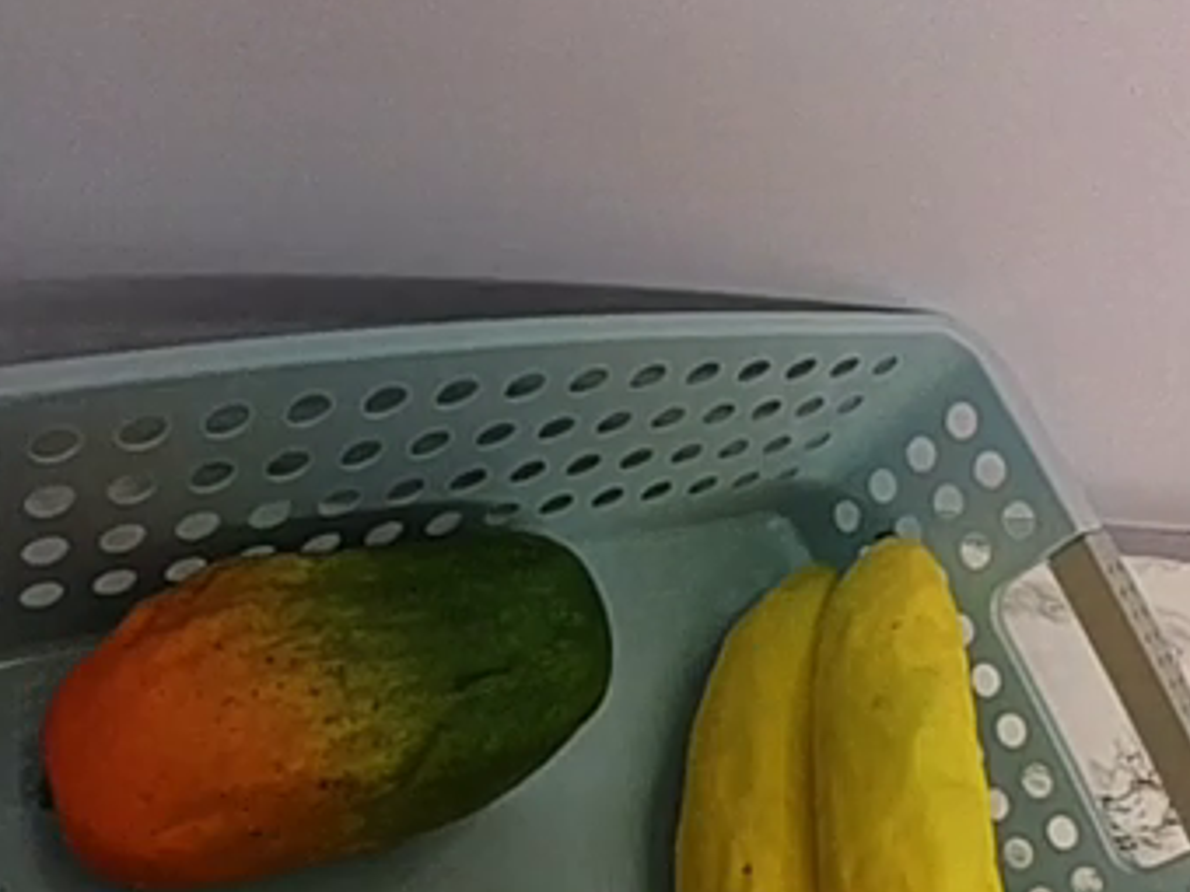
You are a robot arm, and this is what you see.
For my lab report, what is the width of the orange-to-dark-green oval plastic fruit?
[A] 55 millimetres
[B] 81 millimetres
A
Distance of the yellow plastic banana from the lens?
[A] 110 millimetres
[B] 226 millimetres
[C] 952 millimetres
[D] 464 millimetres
B
